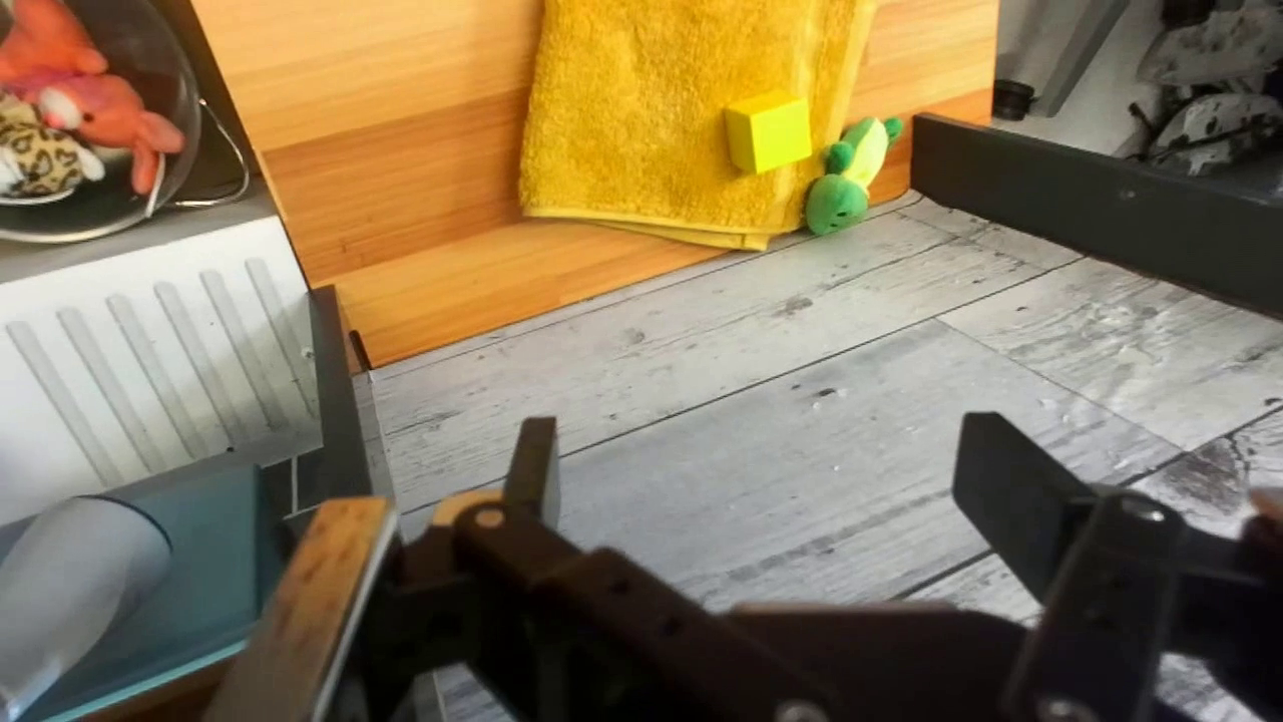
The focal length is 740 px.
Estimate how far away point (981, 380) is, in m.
0.28
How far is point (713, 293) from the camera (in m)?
0.37
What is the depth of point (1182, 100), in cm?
112.7
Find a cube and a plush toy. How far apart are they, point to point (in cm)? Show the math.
Cube: at (769, 132), depth ≈ 34.9 cm
Plush toy: at (842, 186), depth ≈ 38.6 cm
Gap in the image plane ≈ 4.8 cm
Depth gap = 38.6 − 34.9 = 3.7 cm
Distance = √(gap in the image plane² + depth gap²) = √(4.8² + 3.7²) = 6.1 cm
